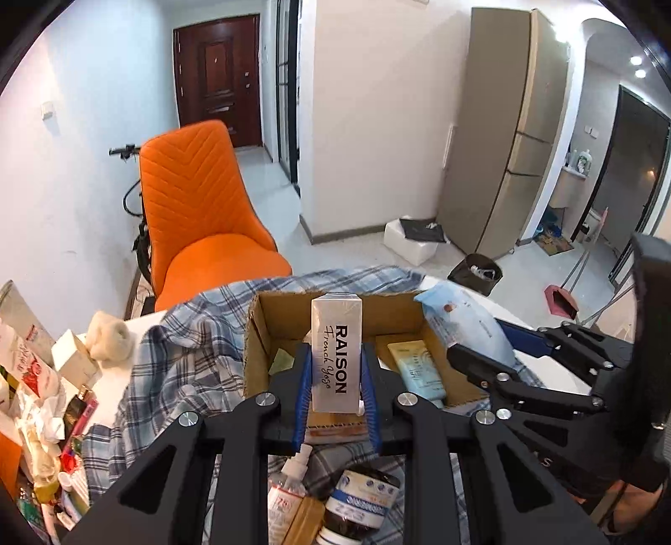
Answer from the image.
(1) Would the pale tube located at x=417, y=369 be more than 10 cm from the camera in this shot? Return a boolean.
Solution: True
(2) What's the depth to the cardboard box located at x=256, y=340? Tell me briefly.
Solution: 24.1 cm from the camera.
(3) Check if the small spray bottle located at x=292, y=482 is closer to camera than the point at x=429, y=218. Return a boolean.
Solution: True
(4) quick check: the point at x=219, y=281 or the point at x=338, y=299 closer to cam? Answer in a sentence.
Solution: It's the point at x=338, y=299.
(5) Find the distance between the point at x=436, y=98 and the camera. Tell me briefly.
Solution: About 116.0 cm.
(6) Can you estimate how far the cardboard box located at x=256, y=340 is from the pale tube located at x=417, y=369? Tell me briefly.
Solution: Approximately 18.3 cm.
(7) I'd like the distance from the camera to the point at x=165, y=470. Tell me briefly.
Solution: Roughly 4.4 cm from the viewpoint.
